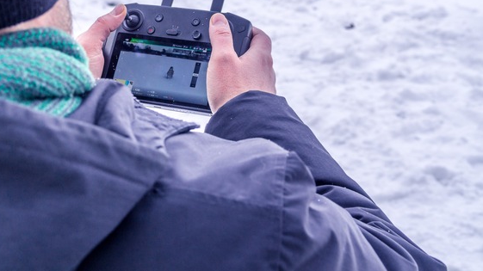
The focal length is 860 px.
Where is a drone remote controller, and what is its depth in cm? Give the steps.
Pixel: (169, 49)
Opposite edges: (117, 80), (229, 13)
Apparent size = √((229 - 117)² + (80 - 13)²) = 131 px
Real size ≈ 15.2 cm
Depth = focal length × real size / apparent size = 860 × 15.2 / 131 = 99.8 cm
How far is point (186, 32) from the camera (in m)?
0.999
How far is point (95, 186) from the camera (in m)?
0.585
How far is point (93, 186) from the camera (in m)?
0.585
